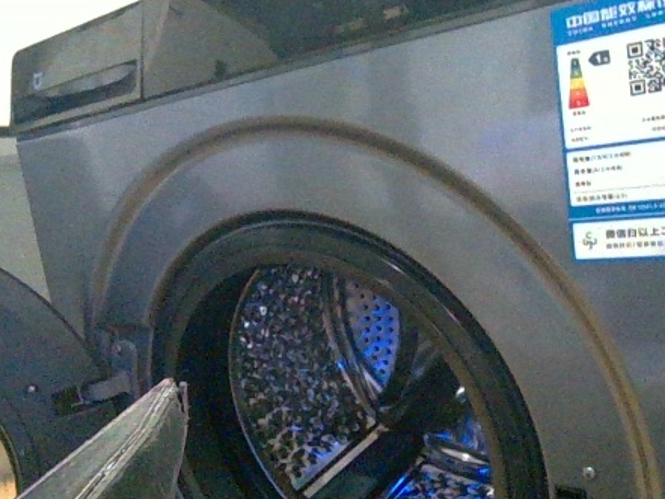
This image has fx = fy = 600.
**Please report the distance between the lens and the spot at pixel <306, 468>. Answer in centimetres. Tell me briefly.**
The spot at pixel <306, 468> appears at a camera distance of 80.5 cm.

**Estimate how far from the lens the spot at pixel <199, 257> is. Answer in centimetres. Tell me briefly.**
Relative to the camera, the spot at pixel <199, 257> sits at a depth of 49.8 cm.

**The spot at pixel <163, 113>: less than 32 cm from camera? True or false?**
False.

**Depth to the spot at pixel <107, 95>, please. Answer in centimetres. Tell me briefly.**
The spot at pixel <107, 95> sits 50.4 cm from the camera.

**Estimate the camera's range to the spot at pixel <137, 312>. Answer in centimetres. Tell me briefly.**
The camera is separated from the spot at pixel <137, 312> by 55.2 cm.

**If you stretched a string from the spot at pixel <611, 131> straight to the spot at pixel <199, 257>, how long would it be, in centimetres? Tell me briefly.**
Between the spot at pixel <611, 131> and the spot at pixel <199, 257>, the distance is 32.9 cm.

